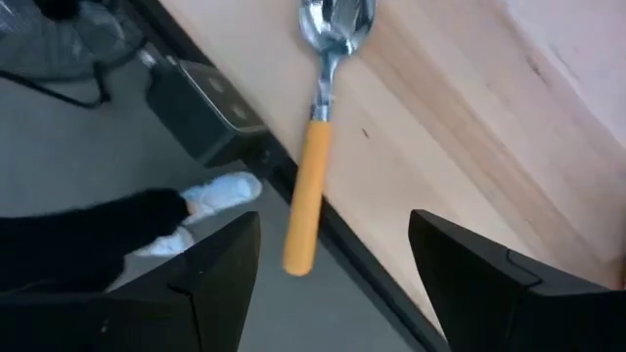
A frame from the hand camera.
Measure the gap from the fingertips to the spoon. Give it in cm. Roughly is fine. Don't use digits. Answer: thirteen centimetres
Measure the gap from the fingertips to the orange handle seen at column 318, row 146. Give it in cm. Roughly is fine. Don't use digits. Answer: eight centimetres
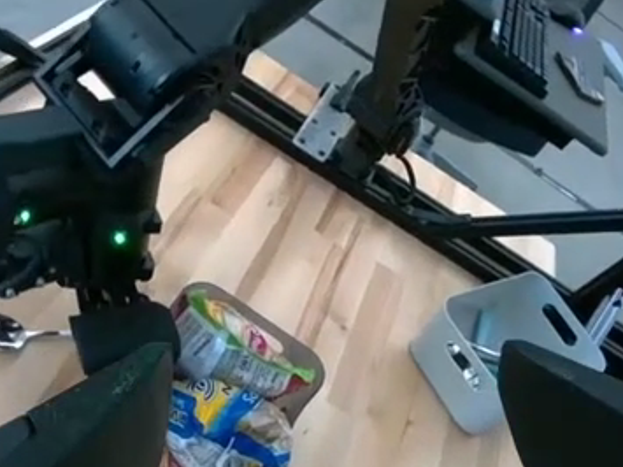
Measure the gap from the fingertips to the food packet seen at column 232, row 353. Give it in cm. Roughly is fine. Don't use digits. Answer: thirty centimetres
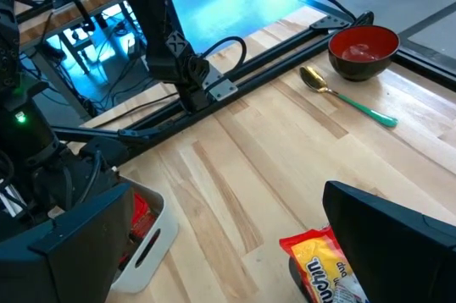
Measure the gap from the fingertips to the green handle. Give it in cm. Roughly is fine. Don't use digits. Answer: forty-five centimetres
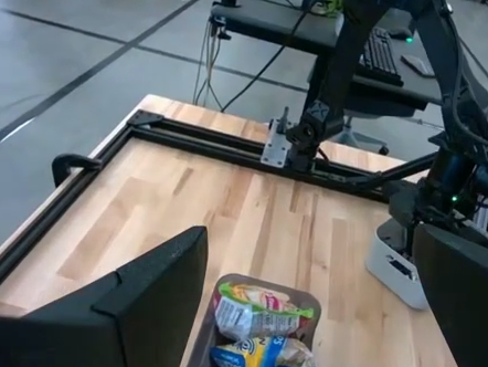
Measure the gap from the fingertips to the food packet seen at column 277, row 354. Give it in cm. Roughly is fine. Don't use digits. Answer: thirty-two centimetres
